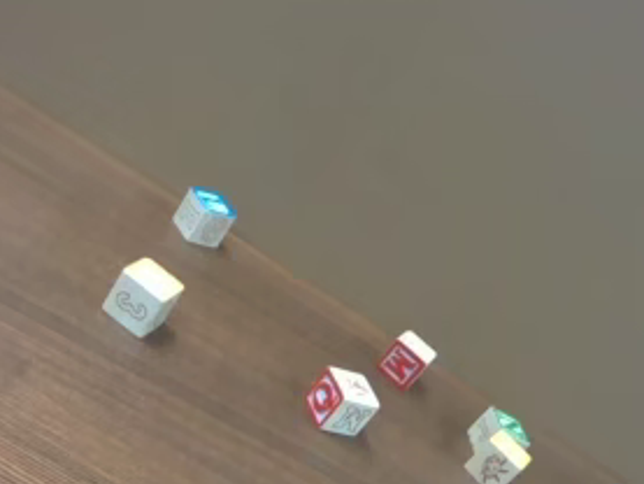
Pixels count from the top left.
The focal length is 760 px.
In reality, the cube located at column 145, row 292 is 1.3 in wide.
